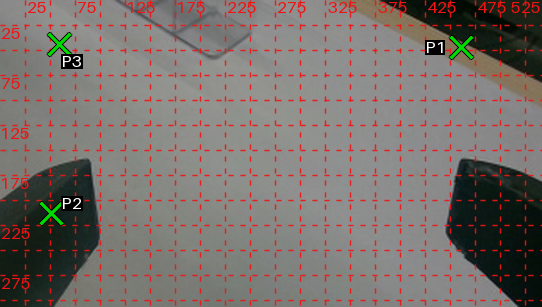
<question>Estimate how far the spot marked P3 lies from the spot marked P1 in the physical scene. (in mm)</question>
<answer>420 mm.</answer>
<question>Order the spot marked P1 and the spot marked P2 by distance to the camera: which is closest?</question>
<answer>The spot marked P2.</answer>
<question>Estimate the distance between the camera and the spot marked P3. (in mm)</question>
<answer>254 mm.</answer>
